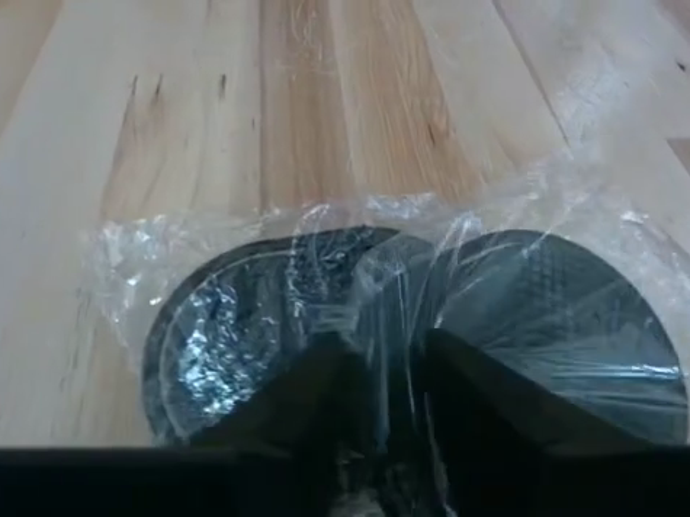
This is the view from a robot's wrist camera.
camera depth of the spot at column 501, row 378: 0.078 m
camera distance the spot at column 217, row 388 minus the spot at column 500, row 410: 0.049 m
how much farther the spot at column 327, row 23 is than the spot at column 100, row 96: 0.040 m
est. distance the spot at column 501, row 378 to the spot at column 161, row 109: 0.170 m
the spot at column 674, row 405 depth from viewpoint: 0.121 m
